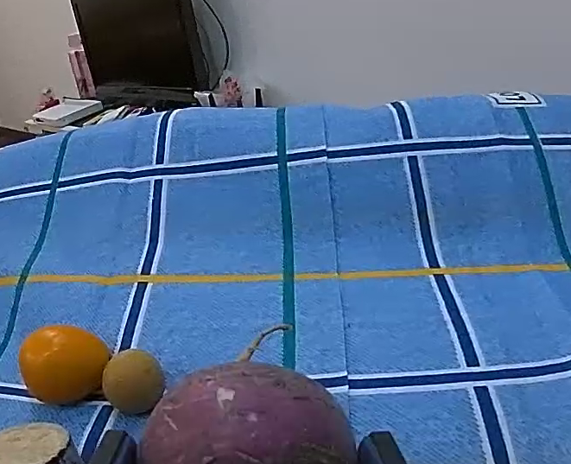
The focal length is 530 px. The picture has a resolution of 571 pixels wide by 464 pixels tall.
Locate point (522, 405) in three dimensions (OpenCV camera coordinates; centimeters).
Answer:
(9.0, 6.2, 17.7)

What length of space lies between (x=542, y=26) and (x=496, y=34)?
12.0 cm

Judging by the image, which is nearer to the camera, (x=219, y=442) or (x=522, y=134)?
(x=219, y=442)

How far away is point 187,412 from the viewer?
10.2cm

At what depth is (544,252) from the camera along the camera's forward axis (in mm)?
266

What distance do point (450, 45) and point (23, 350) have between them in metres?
1.25

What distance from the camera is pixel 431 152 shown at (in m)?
0.30

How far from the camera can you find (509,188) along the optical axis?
0.929 feet

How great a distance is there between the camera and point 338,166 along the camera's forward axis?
1.000 feet

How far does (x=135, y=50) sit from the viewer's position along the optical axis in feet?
6.21

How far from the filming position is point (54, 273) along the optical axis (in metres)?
0.29

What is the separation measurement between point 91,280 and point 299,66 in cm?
141.9

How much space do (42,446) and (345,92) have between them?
4.822 ft

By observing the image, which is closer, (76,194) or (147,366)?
(147,366)

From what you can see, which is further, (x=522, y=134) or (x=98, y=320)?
(x=522, y=134)

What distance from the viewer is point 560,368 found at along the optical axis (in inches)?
7.44

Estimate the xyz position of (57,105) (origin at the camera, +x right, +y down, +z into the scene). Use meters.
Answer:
(-1.069, -0.632, 2.329)

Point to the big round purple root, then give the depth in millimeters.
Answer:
[248, 460], 95 millimeters
